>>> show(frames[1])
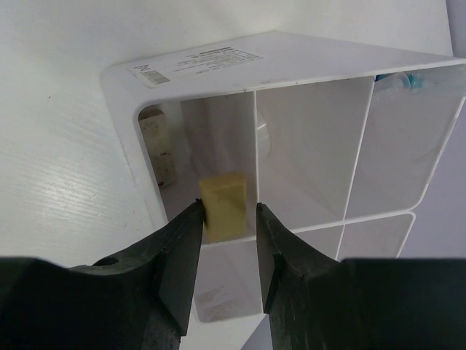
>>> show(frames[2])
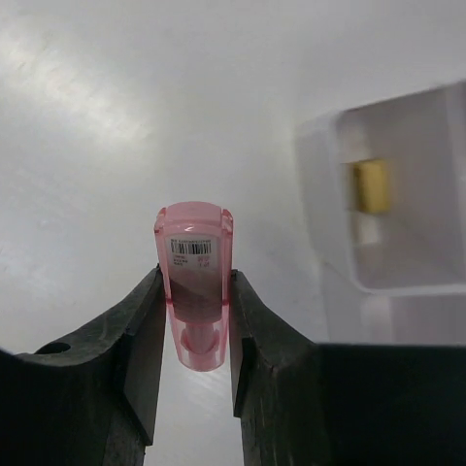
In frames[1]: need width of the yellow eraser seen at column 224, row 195 roughly 2.1 centimetres
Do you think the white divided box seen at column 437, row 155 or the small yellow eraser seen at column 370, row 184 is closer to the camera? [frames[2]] the white divided box
